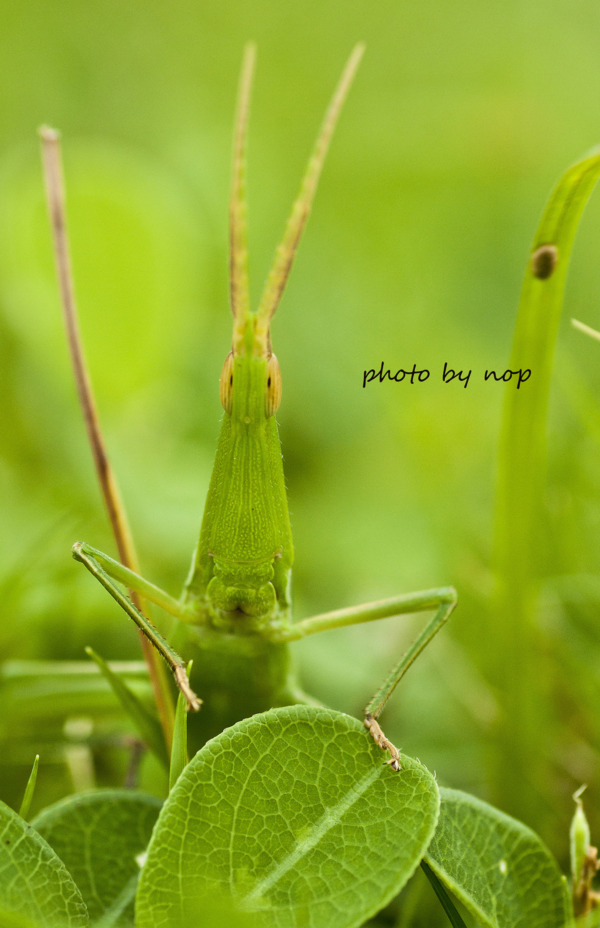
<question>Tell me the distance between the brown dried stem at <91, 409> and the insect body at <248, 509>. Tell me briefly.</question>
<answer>That's roughly 0.009 m.</answer>
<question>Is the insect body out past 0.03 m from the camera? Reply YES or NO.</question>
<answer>YES</answer>
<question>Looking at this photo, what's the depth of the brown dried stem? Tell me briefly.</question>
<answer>Somewhere near 0.056 m.</answer>
